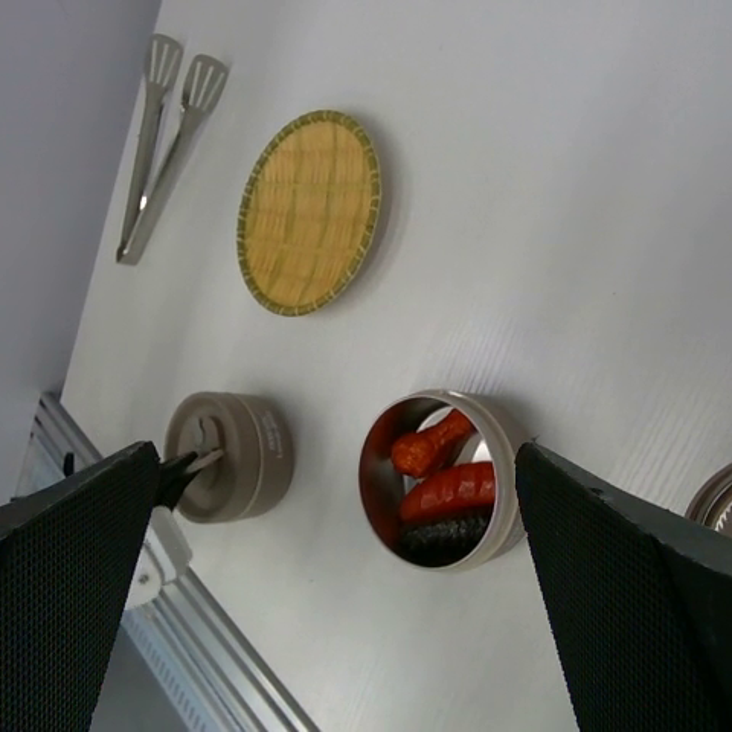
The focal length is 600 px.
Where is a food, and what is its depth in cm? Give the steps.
Pixel: (420, 453)
Edges: (425, 429), (443, 464)
Size in pixels = sqrt((443 - 425)^2 + (464 - 429)^2) = 39 px
Real size ≈ 2.7 cm
Depth = focal length * real size / size in pixels = 600 * 2.7 / 39 = 41.5 cm
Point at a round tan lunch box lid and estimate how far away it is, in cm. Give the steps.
Pixel: (241, 487)
Edges: (228, 394), (228, 520)
Size in pixels = 520 - 394 = 126 px
Real size ≈ 10.9 cm
Depth = focal length * real size / size in pixels = 600 * 10.9 / 126 = 51.9 cm
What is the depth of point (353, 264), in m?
0.47
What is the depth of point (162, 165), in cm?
69.5
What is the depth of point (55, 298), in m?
0.90
